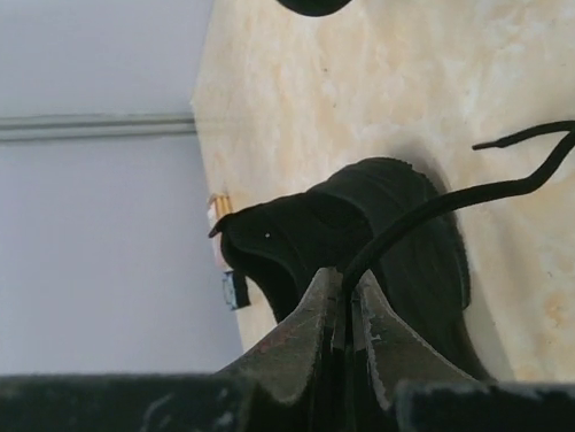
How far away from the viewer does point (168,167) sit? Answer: 88.4 centimetres.
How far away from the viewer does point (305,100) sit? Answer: 42.6 centimetres.
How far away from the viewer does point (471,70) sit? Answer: 23.4 centimetres.
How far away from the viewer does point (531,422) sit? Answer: 3.0 centimetres.
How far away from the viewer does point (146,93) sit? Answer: 82.5 centimetres.
